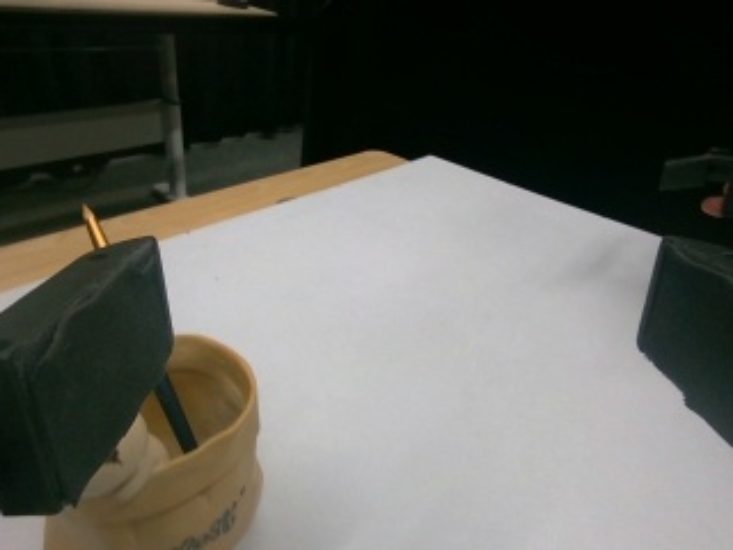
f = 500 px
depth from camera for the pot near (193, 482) roughly 171mm
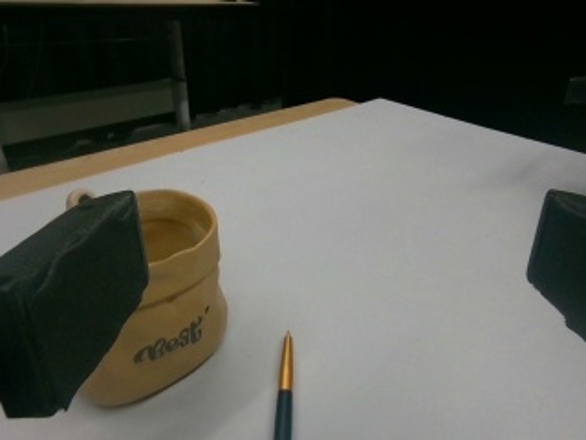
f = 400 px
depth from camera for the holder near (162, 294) roughly 171mm
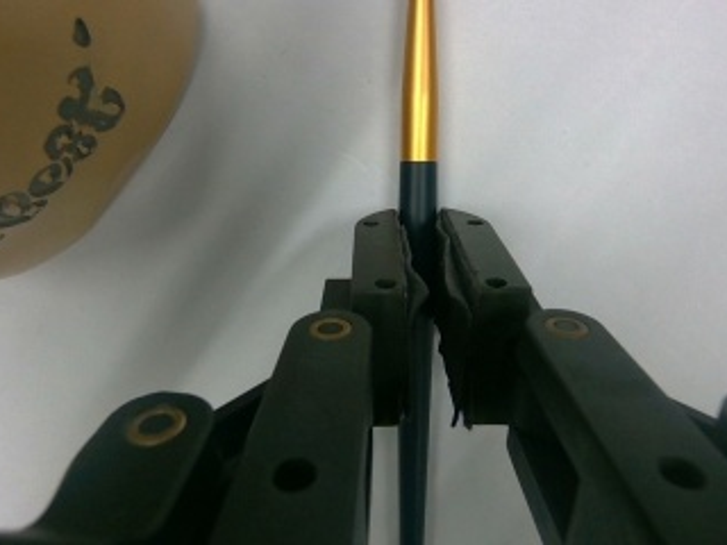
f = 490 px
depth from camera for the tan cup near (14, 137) roughly 65mm
